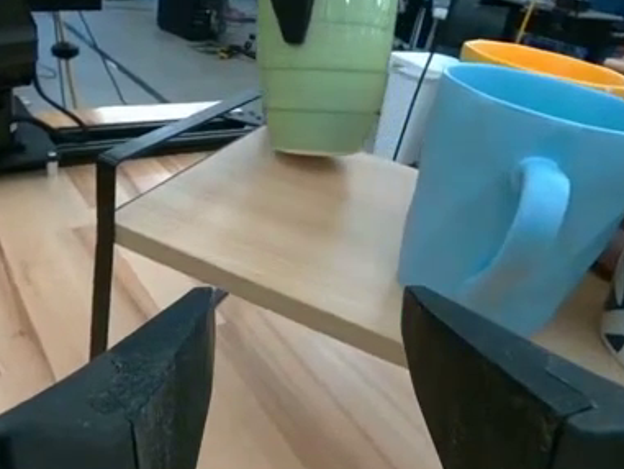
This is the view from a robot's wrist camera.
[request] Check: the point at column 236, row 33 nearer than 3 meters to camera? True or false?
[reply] False.
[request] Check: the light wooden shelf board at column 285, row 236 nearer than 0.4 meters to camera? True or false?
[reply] True.
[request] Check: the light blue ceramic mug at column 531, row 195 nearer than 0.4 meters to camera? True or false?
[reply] True.
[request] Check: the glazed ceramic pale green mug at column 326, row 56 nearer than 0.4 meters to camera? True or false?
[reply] True.
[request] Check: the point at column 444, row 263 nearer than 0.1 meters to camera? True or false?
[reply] False.
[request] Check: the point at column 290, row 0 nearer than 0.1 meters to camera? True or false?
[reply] False.
